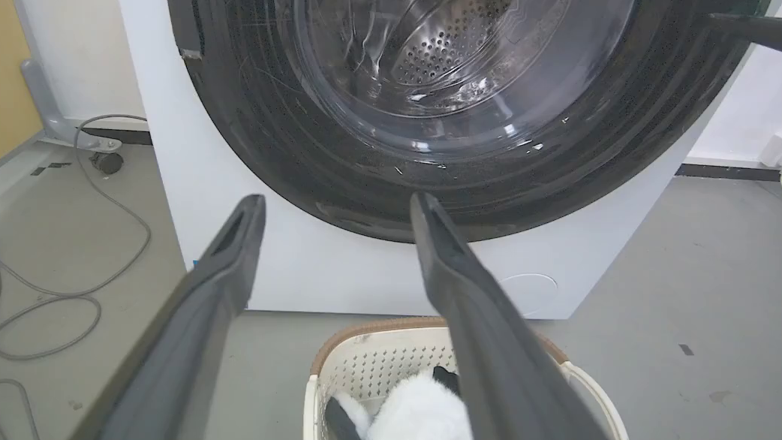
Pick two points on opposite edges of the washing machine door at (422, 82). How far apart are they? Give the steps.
Real span ≈ 48.1 cm
Opposite edges: (193, 82), (725, 82)
Span in the image = 725 - 193 = 532 px
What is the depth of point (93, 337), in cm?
56.7
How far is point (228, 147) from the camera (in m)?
0.405
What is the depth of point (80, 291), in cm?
63.2
